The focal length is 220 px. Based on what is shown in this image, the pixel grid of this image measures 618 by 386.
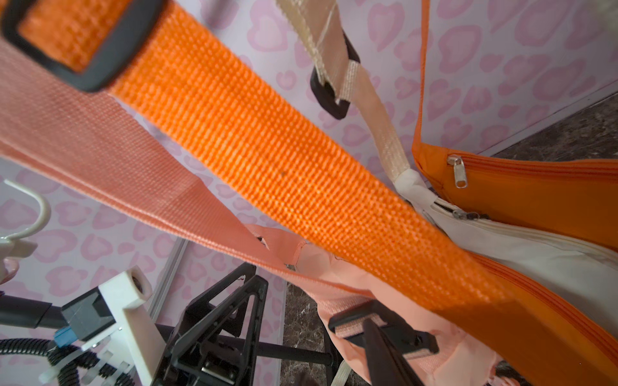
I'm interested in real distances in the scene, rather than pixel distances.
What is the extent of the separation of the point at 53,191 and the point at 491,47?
3.179ft

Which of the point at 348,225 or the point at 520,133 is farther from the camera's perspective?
the point at 520,133

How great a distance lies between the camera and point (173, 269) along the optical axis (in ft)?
2.136

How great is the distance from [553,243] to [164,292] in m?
0.782

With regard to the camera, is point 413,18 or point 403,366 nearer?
point 403,366

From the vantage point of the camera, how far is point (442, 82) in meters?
0.417

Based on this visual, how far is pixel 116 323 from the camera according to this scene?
153 mm

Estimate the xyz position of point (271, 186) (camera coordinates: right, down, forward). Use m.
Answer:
(-0.010, -0.001, 0.061)

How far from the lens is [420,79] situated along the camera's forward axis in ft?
1.279

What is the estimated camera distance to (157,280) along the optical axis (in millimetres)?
629

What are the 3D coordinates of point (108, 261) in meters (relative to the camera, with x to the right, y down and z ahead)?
(-0.543, 0.178, 0.587)

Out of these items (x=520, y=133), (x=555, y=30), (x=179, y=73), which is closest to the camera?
(x=179, y=73)

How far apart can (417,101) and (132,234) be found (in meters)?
0.820

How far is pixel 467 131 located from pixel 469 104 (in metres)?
0.059

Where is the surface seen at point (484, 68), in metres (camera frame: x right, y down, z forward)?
(0.317, -0.204, 0.388)

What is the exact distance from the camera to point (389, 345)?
0.073m

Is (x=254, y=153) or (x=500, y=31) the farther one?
(x=500, y=31)

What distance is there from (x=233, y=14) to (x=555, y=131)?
26.52 inches

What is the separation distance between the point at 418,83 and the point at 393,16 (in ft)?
0.367

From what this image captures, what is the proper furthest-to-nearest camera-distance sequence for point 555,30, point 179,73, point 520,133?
point 520,133 → point 555,30 → point 179,73

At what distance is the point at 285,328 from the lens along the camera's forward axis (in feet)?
2.043

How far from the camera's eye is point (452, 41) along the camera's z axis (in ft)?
1.215

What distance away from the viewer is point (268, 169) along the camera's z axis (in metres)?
0.059
